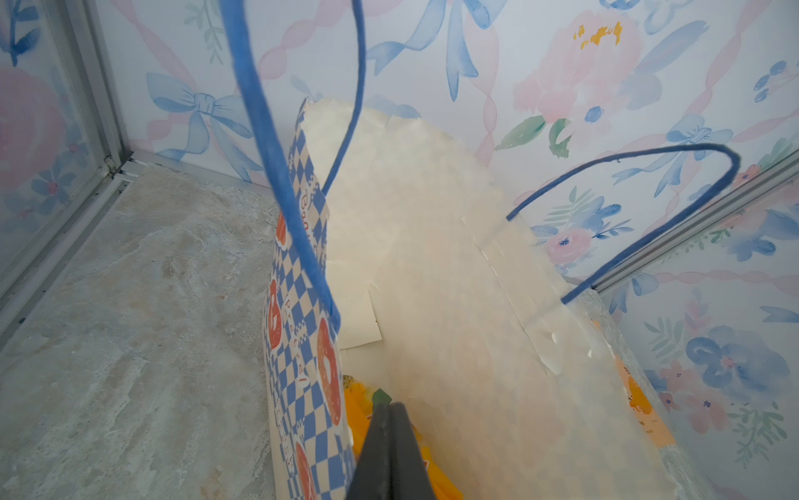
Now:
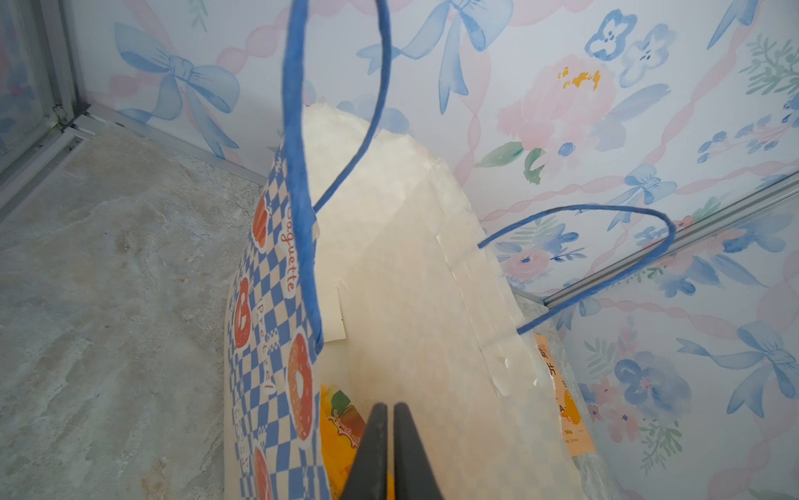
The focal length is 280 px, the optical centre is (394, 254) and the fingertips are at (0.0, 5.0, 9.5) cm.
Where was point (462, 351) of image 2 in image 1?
[503, 333]
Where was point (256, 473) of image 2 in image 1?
[299, 469]
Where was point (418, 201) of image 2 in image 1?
[438, 185]
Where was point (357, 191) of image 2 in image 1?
[375, 185]
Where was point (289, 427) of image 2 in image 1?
[325, 416]
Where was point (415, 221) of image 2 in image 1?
[437, 207]
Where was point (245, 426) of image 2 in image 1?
[286, 424]
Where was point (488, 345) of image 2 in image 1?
[531, 321]
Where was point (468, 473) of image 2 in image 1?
[525, 465]
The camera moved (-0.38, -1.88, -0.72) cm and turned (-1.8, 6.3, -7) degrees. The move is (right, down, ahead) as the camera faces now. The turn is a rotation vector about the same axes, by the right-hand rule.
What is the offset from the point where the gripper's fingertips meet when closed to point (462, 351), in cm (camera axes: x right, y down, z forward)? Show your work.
Same point in image 1: (503, 333)
Lens distortion: small, but non-square pixels can throw off triangulation
Depth ≈ 26.1 cm
Right of the camera ≈ 6.4 cm
Down from the camera ≈ 8.5 cm
From the fingertips = (right, down, depth) - fingertips = (6.4, 8.5, 26.1) - (0.0, 5.0, 9.5) = (6.4, 3.5, 16.6) cm
Between the fingers? no
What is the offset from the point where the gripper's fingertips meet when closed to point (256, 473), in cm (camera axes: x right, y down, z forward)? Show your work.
Same point in image 1: (299, 469)
Lens distortion: small
With the camera's turn undone = (299, 469) rotated by (1.8, -6.3, 7) degrees = (240, 450)
Shift in y = 450 - 473 = -23 px
Pixels from centre = 450 - 254 = 196 px
Depth = (focal length × move down - pixels from centre × move ahead) / shift = (280 × (-1.88) - 196 × (-0.72)) / (-23) = (-526.4 - (-141.12)) / (-23) = -385.28 / (-23) = 16.8 cm
Right of the camera ≈ -8.2 cm
Down from the camera ≈ 12.3 cm
From the fingertips = (right, down, depth) - fingertips = (-8.2, 12.3, 16.8) - (0.0, 5.0, 9.5) = (-8.2, 7.3, 7.3) cm
Between the fingers? no
